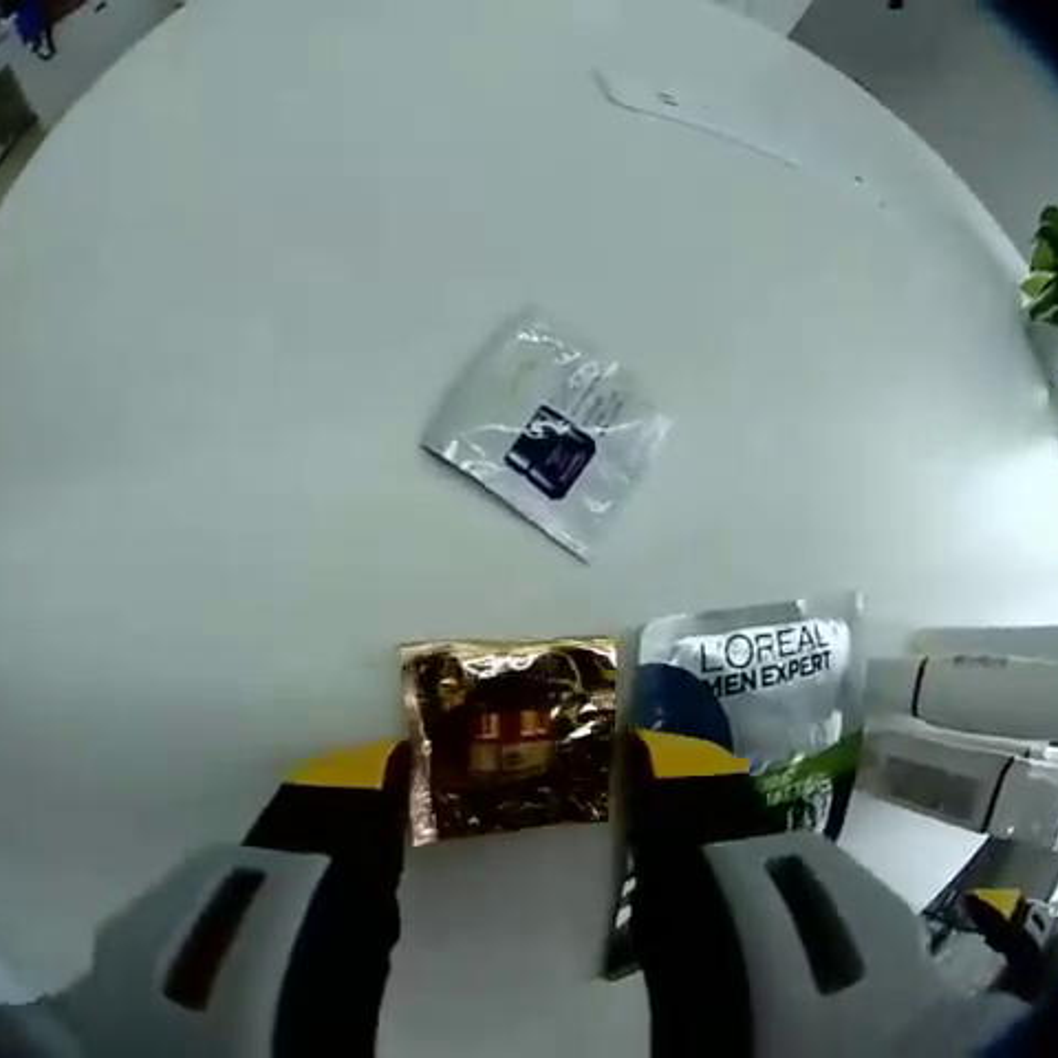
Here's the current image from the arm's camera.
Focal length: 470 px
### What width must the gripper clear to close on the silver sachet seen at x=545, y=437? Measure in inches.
About 2.5 inches.

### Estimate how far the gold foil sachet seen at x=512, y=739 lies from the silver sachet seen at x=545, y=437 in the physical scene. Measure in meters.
The distance is about 0.092 meters.

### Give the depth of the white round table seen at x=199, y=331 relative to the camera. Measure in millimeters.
I'd estimate 132 millimeters.

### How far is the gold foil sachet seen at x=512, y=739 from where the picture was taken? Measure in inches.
The depth is 5.0 inches.

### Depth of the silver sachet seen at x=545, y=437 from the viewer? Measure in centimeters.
Its depth is about 14.0 centimeters.

